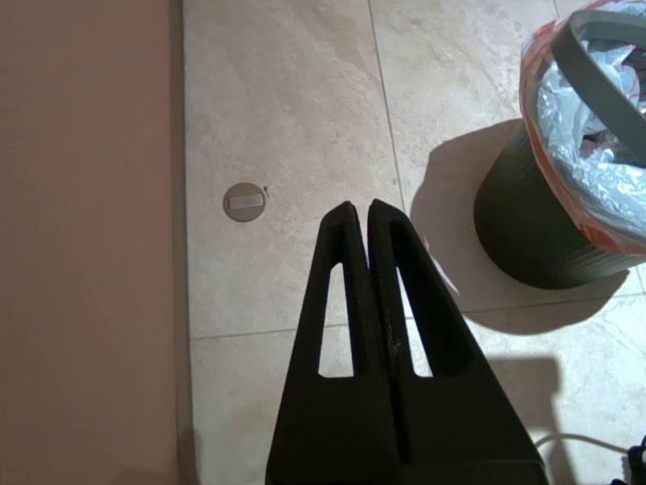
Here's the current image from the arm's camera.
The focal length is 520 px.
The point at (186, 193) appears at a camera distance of seventy-two centimetres.
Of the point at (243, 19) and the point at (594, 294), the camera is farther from the point at (243, 19).
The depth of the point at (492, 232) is sixty-seven centimetres.
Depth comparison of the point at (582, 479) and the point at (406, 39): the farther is the point at (406, 39).
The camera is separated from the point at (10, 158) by thirty-two centimetres.
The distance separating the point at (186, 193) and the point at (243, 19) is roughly thirty-three centimetres.
